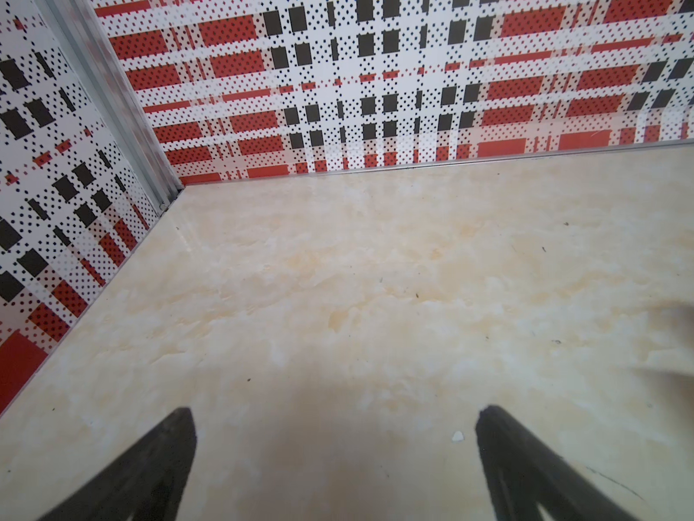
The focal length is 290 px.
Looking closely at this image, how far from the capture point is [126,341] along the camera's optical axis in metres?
0.251

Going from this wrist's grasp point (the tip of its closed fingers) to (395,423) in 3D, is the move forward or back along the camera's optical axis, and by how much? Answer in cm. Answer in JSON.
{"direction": "forward", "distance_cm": 9.2}

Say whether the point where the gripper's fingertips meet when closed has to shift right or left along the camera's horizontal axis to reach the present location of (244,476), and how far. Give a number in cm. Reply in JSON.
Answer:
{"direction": "left", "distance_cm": 5.7}

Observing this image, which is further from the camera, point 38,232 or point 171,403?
point 38,232

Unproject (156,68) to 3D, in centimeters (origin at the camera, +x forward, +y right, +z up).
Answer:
(37.2, -24.9, 23.4)

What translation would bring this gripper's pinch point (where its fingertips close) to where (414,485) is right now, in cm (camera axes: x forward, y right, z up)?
(6.9, 4.0, -6.6)

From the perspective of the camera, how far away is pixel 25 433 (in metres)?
0.202

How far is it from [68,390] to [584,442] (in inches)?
14.00

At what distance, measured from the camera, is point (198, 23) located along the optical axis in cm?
34.3

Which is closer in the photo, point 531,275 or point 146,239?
point 531,275

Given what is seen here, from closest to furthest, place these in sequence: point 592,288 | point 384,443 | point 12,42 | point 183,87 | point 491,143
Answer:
point 384,443, point 592,288, point 12,42, point 183,87, point 491,143

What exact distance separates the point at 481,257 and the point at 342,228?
0.475 feet

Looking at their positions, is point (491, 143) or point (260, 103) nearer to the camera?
point (260, 103)

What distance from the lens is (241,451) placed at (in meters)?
0.182

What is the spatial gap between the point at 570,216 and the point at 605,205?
0.043 meters

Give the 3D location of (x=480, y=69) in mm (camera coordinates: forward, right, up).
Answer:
(387, 174, 234)

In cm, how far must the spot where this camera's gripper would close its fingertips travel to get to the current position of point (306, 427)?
10.9

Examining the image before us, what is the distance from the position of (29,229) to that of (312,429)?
13.56 inches

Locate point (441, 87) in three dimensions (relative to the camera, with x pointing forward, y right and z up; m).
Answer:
(0.401, 0.128, 0.220)

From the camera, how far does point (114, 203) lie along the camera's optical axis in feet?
1.275

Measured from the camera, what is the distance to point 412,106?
1.366 feet

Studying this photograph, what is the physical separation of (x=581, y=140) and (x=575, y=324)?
0.353 metres

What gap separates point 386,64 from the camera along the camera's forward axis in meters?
0.381

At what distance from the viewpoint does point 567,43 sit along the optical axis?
368 millimetres

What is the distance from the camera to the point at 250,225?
0.354 metres

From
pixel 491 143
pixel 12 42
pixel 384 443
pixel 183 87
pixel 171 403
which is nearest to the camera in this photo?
pixel 384 443

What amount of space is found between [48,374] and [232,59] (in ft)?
1.215
